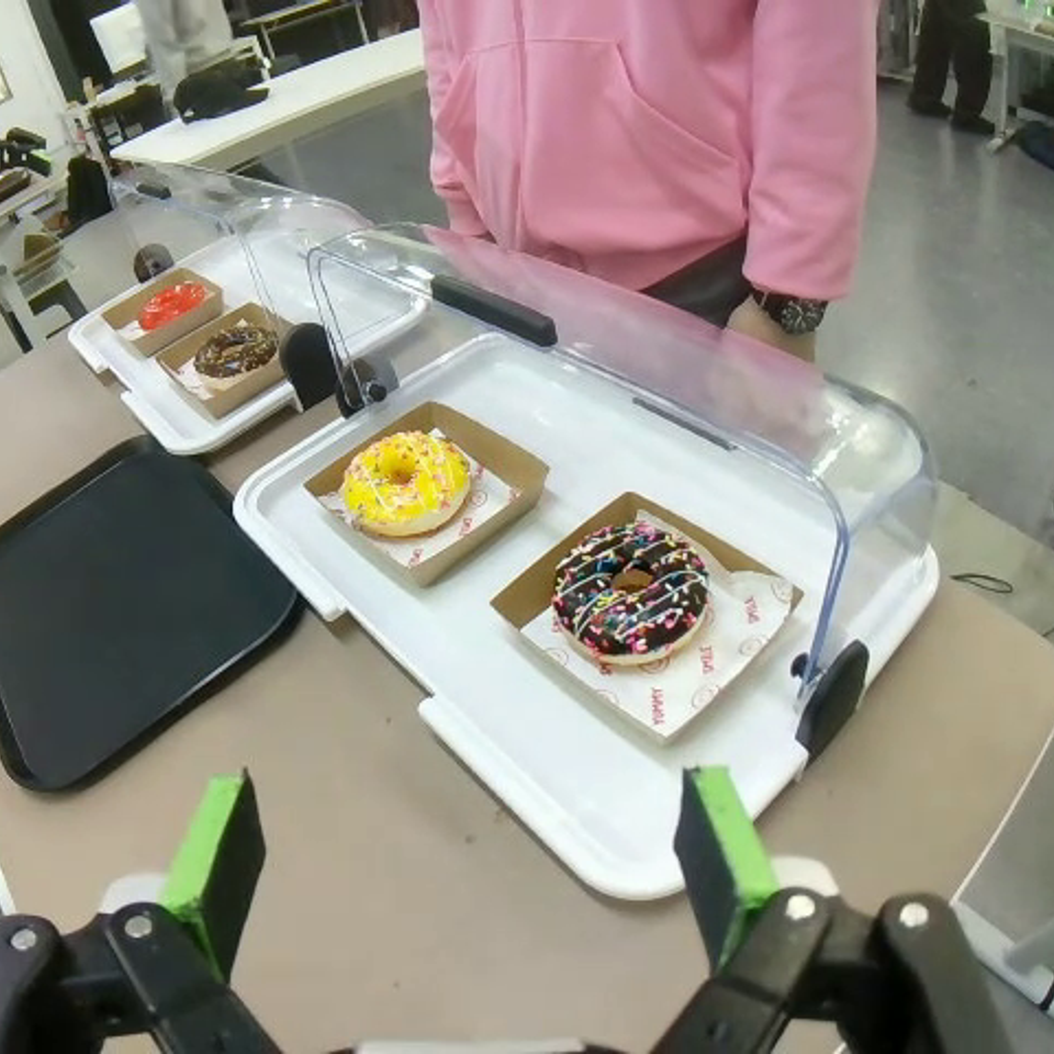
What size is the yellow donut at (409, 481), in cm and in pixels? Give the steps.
Real size ≈ 8.9 cm
Edge pixels: (349, 513), (461, 457)
Size in the image = √((461 - 349)² + (513 - 457)²) = 125 px
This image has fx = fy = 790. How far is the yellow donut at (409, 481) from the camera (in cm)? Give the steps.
Depth = focal length · real size / size in the image = 790 · 8.9 / 125 = 56.2 cm
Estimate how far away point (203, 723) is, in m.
0.496
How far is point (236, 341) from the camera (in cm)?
78.9
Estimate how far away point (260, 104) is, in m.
1.644
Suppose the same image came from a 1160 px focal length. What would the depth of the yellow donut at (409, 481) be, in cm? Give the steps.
Depth = focal length · real size / size in the image = 1160 · 8.9 / 125 = 82.6 cm
